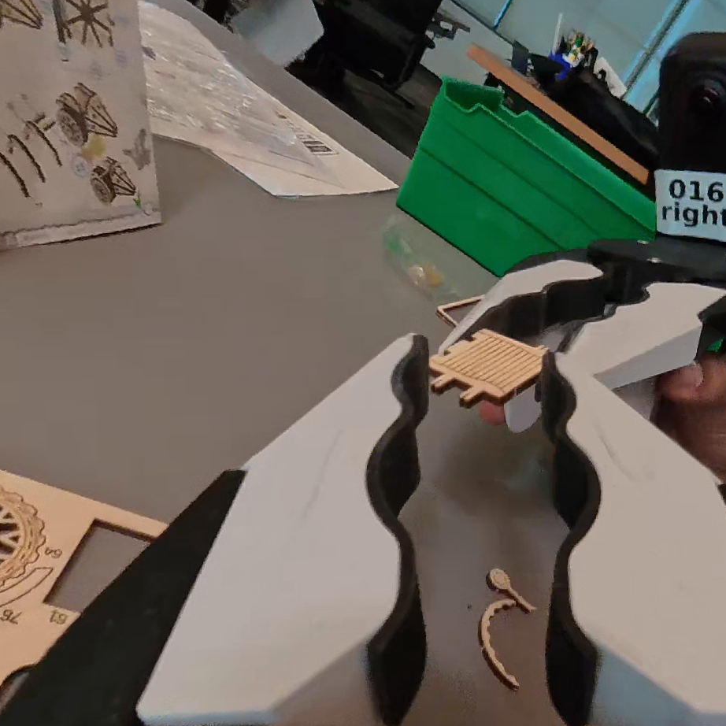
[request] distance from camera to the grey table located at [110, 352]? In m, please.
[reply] 0.244 m
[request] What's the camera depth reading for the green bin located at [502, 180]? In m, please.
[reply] 0.484 m
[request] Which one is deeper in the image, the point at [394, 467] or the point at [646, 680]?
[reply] the point at [394, 467]
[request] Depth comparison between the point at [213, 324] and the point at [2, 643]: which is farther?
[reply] the point at [213, 324]
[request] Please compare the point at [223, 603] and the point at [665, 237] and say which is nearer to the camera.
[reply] the point at [223, 603]
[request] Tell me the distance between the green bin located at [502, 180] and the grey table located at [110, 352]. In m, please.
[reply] 0.338 m
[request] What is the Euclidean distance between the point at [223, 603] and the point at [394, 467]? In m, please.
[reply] 0.034 m
